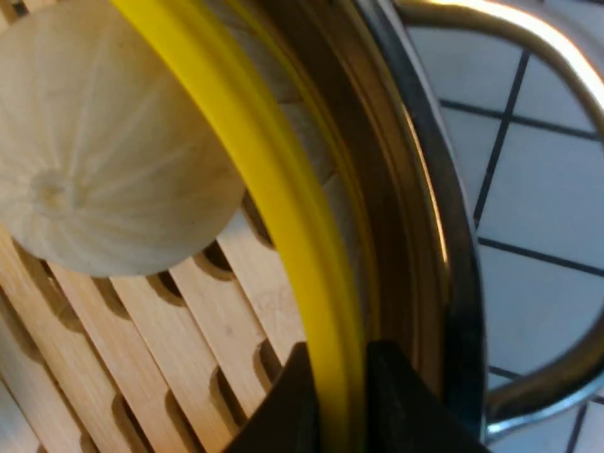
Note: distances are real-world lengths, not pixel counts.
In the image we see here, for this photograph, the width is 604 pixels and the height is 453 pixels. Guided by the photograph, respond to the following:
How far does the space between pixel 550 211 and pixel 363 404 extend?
10.8cm

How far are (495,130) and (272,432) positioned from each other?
127 millimetres

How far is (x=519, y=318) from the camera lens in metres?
0.176

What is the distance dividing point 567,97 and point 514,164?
0.96 inches

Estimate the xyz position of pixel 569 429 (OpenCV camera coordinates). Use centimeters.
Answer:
(8.4, 6.4, 17.6)

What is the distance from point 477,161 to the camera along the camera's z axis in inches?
6.91

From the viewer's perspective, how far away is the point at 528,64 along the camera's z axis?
170 millimetres

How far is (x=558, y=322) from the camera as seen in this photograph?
0.174 meters

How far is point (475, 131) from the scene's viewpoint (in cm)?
17.5

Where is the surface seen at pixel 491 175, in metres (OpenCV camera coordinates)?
(0.059, -0.016, 0.175)

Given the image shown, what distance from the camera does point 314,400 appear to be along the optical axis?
0.091 metres

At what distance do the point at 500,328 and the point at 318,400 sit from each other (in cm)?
10.6

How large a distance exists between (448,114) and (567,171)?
0.129 feet

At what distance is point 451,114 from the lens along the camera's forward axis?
6.94 inches

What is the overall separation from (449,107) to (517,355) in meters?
0.081

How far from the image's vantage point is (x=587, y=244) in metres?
0.170

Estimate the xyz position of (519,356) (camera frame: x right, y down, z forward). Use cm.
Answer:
(6.9, 4.1, 17.7)

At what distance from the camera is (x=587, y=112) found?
165 millimetres
